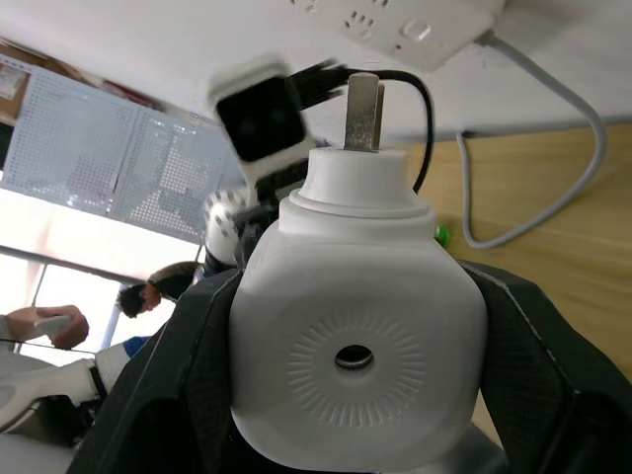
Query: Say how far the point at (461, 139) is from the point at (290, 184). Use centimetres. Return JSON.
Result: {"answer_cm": 36.9}
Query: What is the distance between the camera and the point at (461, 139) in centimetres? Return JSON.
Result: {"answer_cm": 50.9}
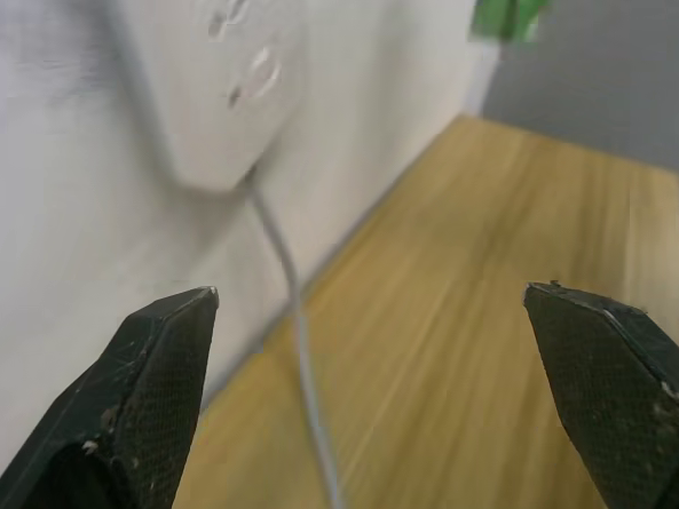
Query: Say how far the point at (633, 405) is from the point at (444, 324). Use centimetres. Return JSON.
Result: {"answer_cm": 29.9}
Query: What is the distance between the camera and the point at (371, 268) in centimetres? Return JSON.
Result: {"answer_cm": 40.7}
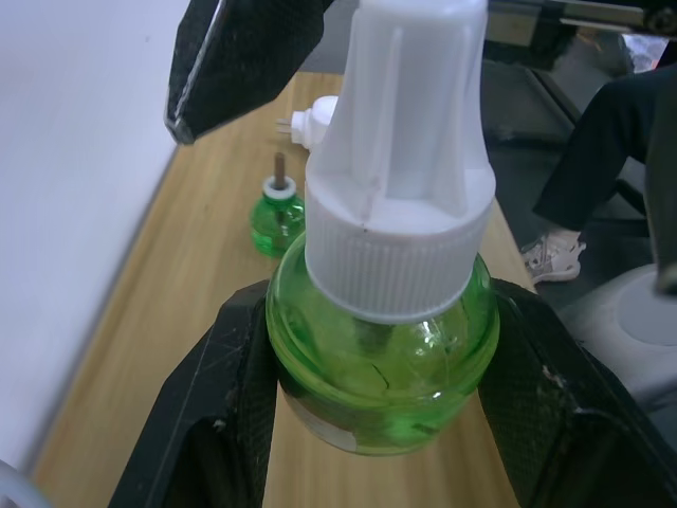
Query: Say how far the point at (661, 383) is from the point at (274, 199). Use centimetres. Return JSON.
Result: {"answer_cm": 29.8}
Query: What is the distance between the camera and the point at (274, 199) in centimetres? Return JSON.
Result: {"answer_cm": 26.2}
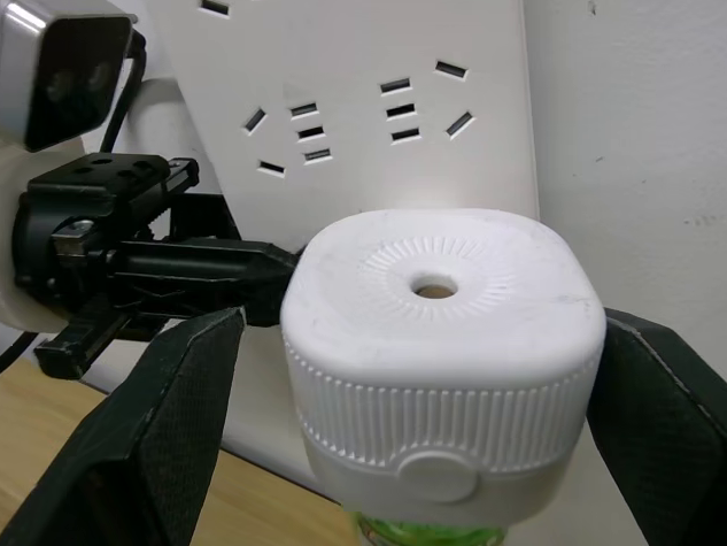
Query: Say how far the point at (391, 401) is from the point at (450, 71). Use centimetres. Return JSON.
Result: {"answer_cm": 8.2}
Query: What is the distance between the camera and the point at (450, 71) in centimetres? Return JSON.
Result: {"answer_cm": 11.0}
